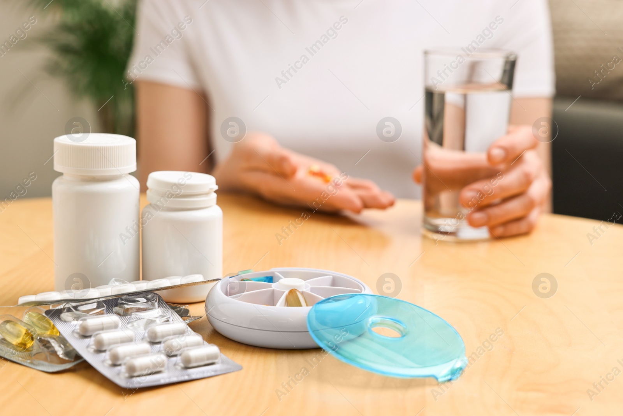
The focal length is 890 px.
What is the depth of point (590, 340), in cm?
48.7
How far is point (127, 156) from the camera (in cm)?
49.8
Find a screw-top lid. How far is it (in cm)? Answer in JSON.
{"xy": [95, 154], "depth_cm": 48.5}
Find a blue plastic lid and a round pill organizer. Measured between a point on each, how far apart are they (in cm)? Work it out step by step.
Blue plastic lid: at (382, 350), depth ~ 43.0 cm
Round pill organizer: at (269, 307), depth ~ 45.5 cm
Gap in the image plane ~ 5.9 cm
Depth gap = 45.5 - 43.0 = 2.5 cm
Total distance = sqrt(gap in the image plane**2 + depth gap**2) = sqrt(5.9**2 + 2.5**2) = 6.4 cm
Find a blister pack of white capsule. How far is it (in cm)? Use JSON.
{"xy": [139, 340], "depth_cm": 43.5}
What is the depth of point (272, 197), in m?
0.766
